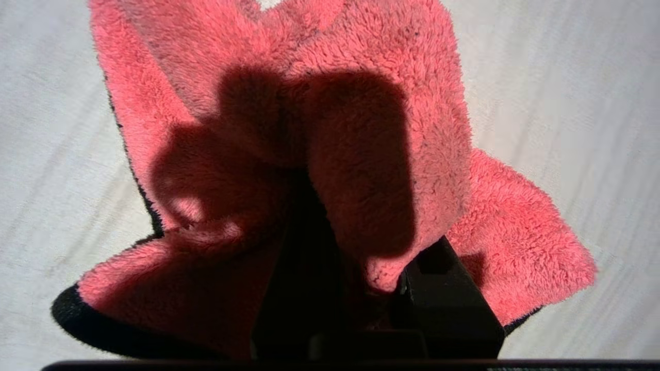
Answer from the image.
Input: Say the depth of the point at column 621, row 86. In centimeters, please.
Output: 15.3 centimeters, roughly.
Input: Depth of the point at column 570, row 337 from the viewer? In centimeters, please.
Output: About 16.1 centimeters from the camera.
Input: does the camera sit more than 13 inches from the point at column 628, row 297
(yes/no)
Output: No.
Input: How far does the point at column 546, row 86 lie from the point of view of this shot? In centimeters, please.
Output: 15.0 centimeters, roughly.
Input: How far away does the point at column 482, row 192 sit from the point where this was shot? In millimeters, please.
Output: Around 118 millimeters.
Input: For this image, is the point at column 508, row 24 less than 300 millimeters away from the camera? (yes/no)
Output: Yes.
